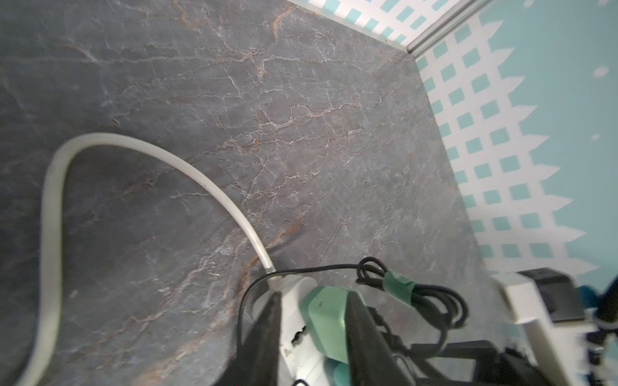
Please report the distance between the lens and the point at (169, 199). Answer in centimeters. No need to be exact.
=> 16 cm
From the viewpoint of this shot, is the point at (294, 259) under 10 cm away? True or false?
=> false
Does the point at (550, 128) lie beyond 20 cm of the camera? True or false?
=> true
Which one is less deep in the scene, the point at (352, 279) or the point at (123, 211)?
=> the point at (123, 211)
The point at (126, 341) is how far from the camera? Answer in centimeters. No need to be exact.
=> 13 cm
